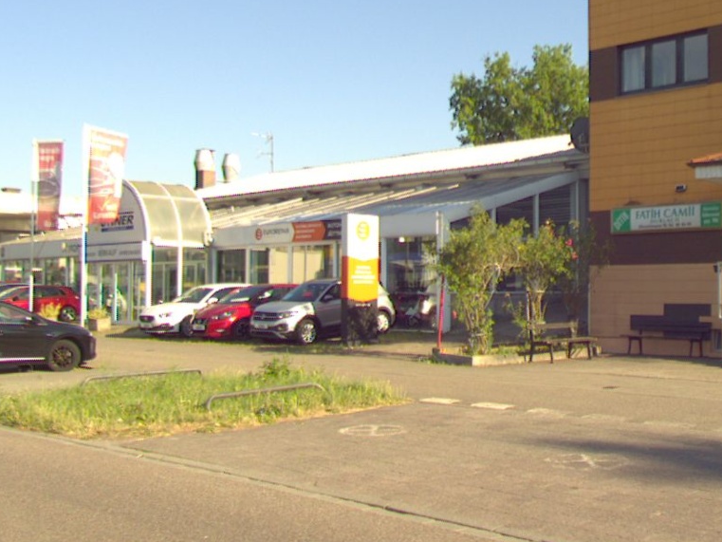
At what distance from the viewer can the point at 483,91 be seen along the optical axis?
7452cm

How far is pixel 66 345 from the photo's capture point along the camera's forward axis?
1932 cm

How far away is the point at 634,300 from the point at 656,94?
475 centimetres

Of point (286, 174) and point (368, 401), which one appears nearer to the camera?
point (368, 401)

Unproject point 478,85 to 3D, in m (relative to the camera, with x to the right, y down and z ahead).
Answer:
(9.55, -14.50, 75.42)

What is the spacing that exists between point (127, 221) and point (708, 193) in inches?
779

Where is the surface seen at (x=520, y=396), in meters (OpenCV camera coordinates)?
(2.05, 1.55, 11.93)

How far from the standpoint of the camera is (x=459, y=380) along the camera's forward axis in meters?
14.0

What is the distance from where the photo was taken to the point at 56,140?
109 ft

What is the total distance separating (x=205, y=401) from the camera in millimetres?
11176

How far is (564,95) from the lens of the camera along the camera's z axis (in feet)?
232

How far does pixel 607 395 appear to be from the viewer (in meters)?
12.1

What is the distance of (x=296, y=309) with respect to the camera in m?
23.8

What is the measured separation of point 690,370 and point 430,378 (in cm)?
432

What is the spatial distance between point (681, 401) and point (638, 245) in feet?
37.5

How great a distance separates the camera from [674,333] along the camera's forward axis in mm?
21237

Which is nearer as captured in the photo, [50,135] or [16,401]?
[16,401]

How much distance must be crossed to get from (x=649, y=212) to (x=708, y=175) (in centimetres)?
159

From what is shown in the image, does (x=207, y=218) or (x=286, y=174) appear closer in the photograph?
(x=207, y=218)

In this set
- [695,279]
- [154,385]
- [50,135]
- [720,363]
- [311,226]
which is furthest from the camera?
[50,135]

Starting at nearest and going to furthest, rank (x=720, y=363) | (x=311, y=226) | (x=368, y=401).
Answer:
(x=368, y=401) → (x=720, y=363) → (x=311, y=226)

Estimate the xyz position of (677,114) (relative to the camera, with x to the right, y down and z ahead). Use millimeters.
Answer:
(7339, -3521, 21184)

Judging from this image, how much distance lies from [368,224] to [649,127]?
23.8 ft
